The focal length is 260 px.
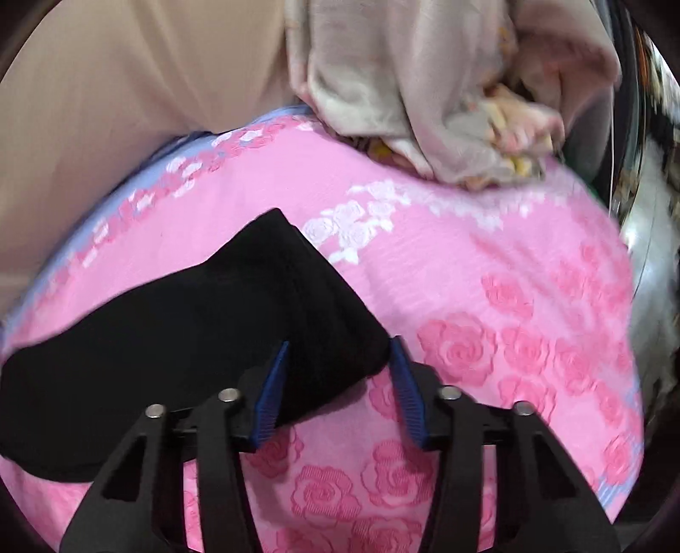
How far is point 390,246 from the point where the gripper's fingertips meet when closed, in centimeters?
7.1

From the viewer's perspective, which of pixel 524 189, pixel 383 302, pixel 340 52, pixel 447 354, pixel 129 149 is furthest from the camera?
pixel 129 149

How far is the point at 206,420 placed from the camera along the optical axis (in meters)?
0.06

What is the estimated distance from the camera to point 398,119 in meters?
0.24

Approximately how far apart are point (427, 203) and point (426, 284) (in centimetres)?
8.0

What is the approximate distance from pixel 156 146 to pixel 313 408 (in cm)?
49.3

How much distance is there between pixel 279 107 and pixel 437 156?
0.28m

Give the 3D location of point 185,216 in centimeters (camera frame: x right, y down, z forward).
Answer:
(-16.2, -6.5, 23.9)

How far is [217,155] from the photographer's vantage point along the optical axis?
1.029ft

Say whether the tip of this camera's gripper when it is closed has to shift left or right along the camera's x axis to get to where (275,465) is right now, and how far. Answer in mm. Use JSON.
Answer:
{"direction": "left", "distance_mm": 30}

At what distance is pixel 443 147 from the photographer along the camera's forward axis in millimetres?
208

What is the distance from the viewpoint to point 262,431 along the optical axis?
68 mm

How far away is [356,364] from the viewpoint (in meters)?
0.11

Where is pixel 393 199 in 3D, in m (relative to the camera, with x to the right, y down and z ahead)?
(0.041, -0.058, 0.189)

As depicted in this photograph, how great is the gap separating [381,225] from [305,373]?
0.11 metres

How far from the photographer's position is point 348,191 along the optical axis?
0.674 ft

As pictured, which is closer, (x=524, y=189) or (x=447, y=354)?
(x=447, y=354)

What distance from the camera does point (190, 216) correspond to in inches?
9.26

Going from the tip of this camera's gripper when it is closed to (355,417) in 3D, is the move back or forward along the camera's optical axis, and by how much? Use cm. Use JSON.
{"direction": "back", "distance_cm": 2.6}

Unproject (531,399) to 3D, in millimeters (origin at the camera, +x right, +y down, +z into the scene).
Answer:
(88, 55, 86)

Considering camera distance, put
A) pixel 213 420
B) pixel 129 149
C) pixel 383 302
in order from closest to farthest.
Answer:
pixel 213 420
pixel 383 302
pixel 129 149

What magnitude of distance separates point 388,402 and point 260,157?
0.924 feet

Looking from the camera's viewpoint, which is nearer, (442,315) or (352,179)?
(442,315)

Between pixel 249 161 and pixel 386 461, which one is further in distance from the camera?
pixel 249 161

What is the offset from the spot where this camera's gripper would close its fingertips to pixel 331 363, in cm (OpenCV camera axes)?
(-0.4, 0.1, -1.7)

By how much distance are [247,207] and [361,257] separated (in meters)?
0.12

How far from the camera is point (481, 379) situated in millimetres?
99
